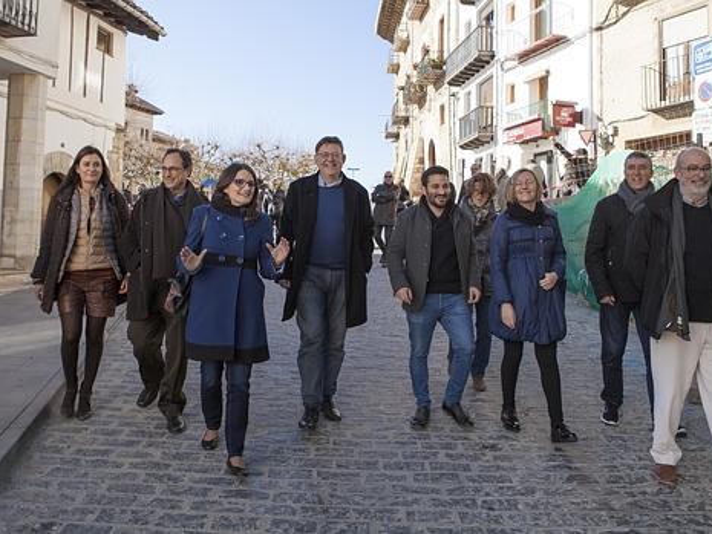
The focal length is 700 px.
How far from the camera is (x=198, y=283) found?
160 inches

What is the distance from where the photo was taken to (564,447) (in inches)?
183

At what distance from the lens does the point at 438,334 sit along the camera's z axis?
903 cm

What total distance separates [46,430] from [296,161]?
5265 centimetres

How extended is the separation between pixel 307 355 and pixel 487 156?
27.6 metres

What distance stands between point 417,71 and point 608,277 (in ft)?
119

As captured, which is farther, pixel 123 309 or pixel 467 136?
pixel 467 136

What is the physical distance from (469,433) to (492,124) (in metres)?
26.6

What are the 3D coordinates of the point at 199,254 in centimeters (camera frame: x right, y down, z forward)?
(-91, -7, 404)

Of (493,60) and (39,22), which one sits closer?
(39,22)

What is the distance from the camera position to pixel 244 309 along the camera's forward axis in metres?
4.06

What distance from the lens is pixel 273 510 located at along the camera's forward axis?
11.6 feet

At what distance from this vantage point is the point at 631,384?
6.43 metres

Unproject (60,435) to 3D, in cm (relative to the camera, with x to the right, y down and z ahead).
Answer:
(-199, 114, 463)

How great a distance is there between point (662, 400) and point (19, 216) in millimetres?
12586

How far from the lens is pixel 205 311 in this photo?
13.1ft

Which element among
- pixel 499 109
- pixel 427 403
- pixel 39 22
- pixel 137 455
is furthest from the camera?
pixel 499 109

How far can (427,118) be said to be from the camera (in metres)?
41.1

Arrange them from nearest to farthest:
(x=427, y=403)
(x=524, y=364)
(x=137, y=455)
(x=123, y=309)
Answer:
(x=137, y=455)
(x=427, y=403)
(x=524, y=364)
(x=123, y=309)

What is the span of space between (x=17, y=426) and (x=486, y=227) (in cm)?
407

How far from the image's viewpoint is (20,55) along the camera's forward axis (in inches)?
498

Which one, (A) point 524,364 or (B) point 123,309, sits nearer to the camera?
(A) point 524,364

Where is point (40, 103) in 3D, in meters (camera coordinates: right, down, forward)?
(-6.14, -3.19, 13.35)
